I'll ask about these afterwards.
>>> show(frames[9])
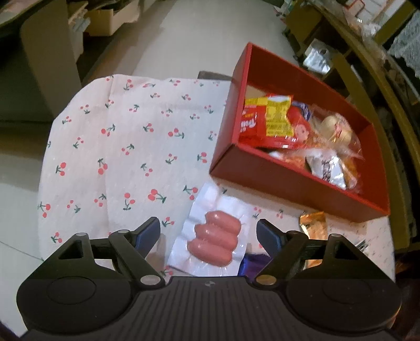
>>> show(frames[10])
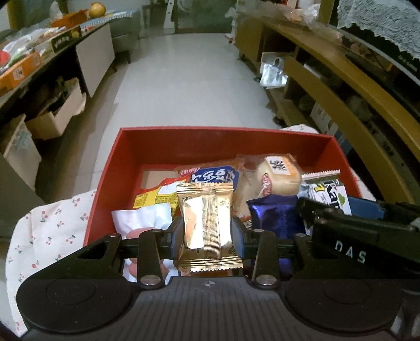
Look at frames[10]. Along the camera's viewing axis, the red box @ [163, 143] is 24.4 centimetres out.
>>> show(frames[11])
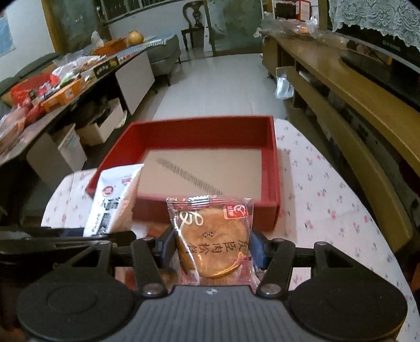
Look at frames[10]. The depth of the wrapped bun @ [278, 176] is 20.9 centimetres.
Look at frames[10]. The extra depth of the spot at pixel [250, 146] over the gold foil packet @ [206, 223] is 9.6 centimetres.
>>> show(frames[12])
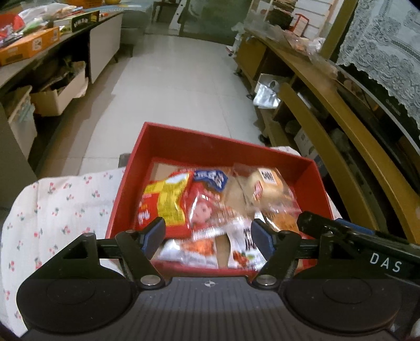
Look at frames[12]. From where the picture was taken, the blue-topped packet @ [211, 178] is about 27.0 centimetres away.
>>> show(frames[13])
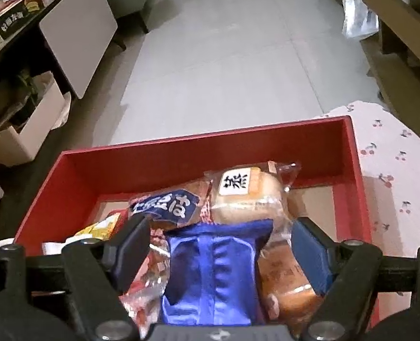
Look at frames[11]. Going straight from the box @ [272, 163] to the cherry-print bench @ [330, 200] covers 11.9 centimetres.
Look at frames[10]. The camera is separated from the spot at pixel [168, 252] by 10.0 centimetres.
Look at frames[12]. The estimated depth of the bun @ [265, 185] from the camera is 26.9 centimetres.
